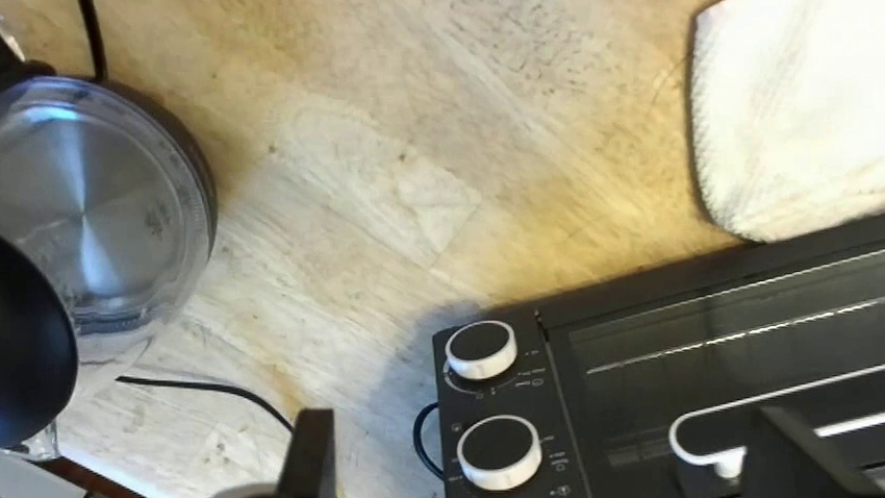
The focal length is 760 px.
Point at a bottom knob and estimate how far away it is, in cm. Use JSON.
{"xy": [482, 348], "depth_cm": 47.6}
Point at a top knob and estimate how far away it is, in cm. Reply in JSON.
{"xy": [499, 453], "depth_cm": 40.9}
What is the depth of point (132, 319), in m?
0.441
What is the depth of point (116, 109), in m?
0.403
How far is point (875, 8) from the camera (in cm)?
42.2
